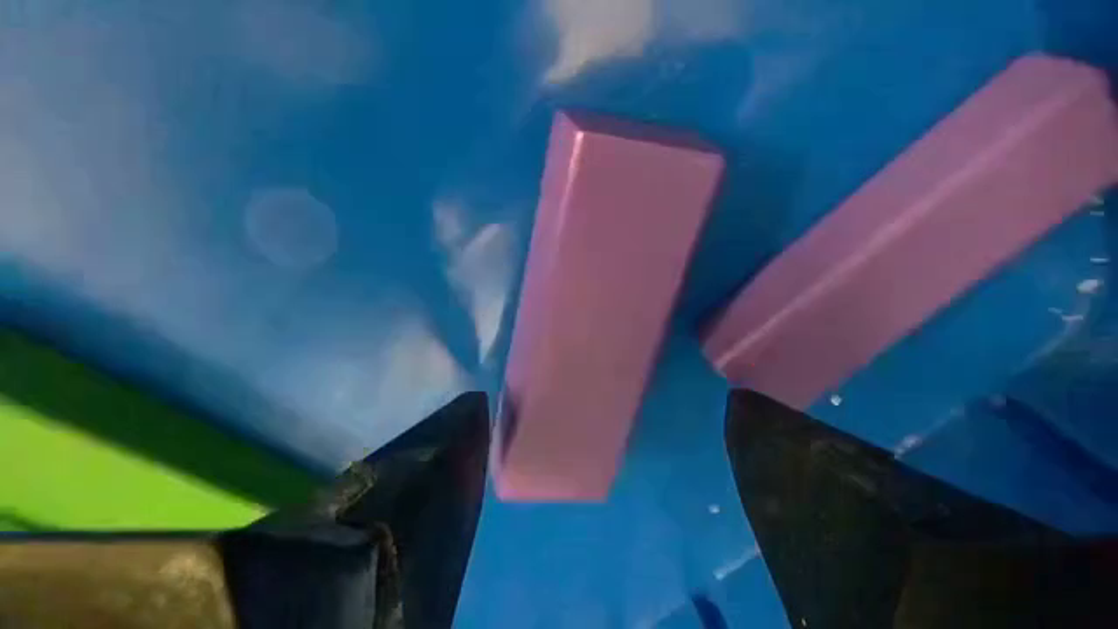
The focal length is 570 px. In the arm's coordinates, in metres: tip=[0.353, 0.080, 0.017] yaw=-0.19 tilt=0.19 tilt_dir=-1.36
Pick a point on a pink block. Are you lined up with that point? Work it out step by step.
Pink block: pixel (601, 299)
Spot straight below the gripper: (613, 412)
Error right in the image ≈ -0.004 m
Error up in the image ≈ 0.025 m
Image right, in the arm's axes = (cos(yaw), sin(yaw)) = (cos(-0.19), sin(-0.19)) = (0.982, -0.189)
Image up, in the arm's axes = (-sin(yaw), cos(yaw)) = (0.189, 0.982)
Move = error right × image right + error up × image up = -0.004 × (0.982, -0.189) + 0.025 × (0.189, 0.982) = (0.001, 0.025) m
New position = tip + move = (0.353, 0.080) + (0.001, 0.025) = (0.354, 0.105) m
Distance to move = √(0.001² + 0.025²) = 0.025 m
Lined up (within 0.02 m)? 0.025 ≥ 0.02, so no
